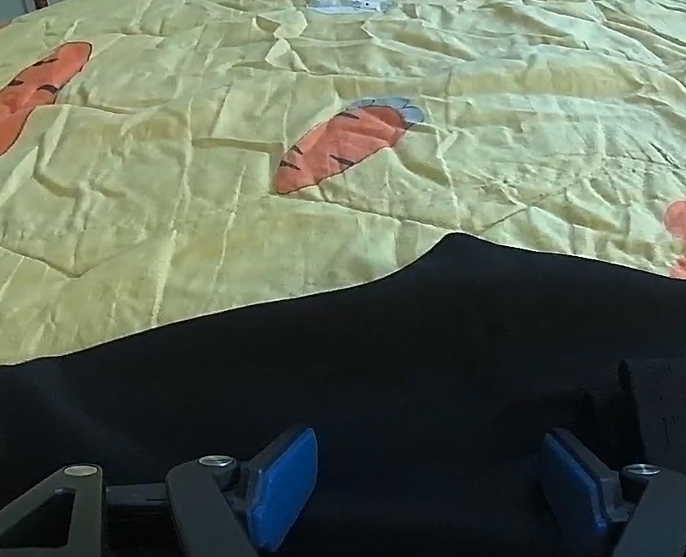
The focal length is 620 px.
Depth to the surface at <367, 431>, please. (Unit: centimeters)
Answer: Maybe 17.1 centimeters.
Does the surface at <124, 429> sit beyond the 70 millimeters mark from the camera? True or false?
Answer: true
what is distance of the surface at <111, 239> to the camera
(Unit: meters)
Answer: Approximately 0.267 meters.
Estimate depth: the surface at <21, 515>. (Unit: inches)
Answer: Approximately 3.2 inches.
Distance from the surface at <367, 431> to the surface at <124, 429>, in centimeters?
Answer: Approximately 7.3 centimeters.
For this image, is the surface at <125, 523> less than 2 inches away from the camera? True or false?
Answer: false
